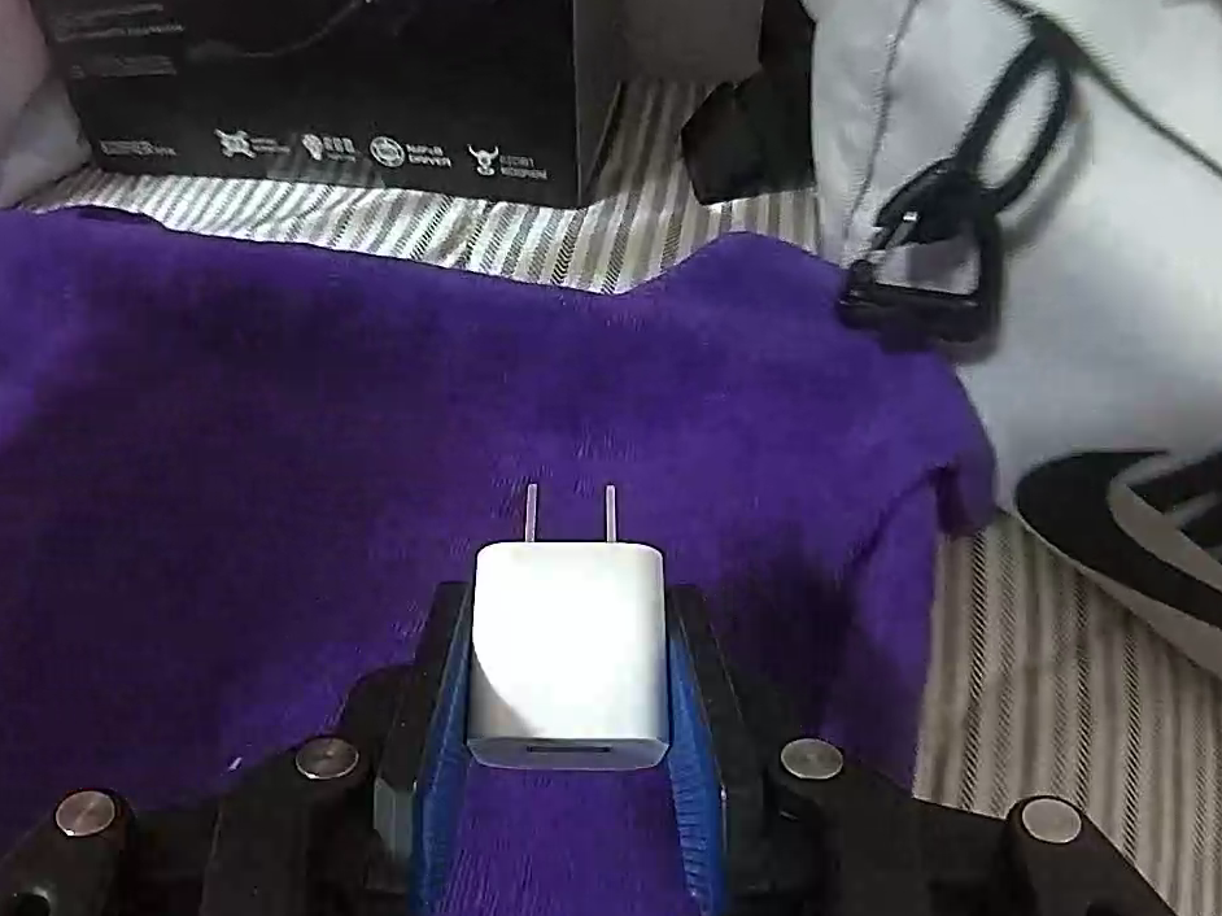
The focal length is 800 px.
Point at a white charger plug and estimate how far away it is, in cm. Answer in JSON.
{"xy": [570, 619], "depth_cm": 10.4}
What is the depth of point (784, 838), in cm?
6.8
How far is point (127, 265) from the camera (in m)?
0.211
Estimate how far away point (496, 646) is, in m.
0.103
